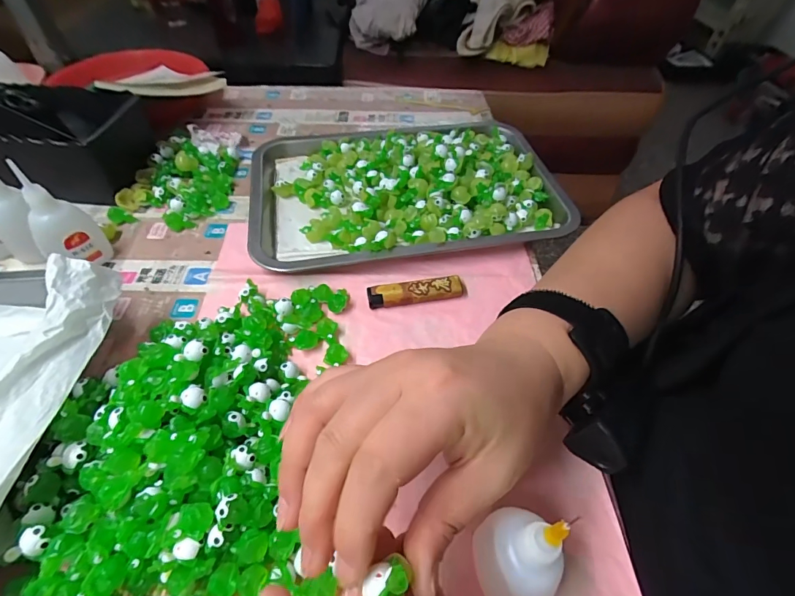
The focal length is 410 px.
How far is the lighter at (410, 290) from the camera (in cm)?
34.8
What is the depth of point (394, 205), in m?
0.414
